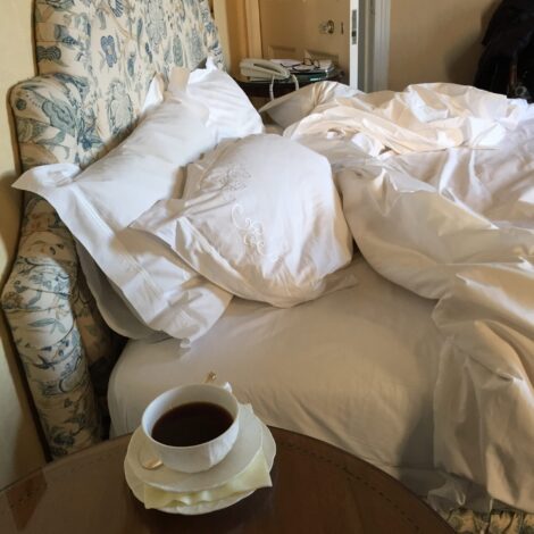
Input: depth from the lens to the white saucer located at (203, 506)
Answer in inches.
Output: 33.6in
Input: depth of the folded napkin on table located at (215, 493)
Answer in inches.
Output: 33.9in
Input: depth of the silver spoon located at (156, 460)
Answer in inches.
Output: 34.8in
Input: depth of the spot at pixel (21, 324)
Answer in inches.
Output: 43.3in
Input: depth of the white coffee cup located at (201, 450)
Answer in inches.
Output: 33.2in
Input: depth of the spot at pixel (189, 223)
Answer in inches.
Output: 47.9in
